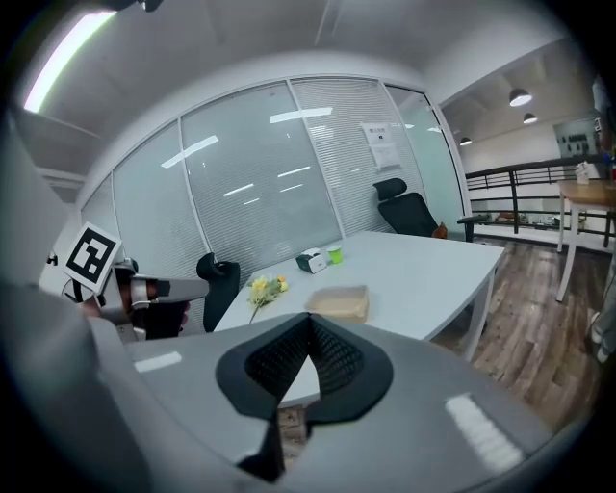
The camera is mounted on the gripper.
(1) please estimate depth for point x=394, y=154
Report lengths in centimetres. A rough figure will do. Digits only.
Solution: 119
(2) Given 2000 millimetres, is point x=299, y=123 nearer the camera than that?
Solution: Yes.
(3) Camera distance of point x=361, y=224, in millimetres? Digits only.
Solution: 1219
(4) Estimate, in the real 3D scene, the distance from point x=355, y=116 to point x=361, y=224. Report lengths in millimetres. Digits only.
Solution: 1069
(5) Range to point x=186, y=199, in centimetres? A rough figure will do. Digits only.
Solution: 96
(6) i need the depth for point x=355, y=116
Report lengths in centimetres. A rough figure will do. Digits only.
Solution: 110
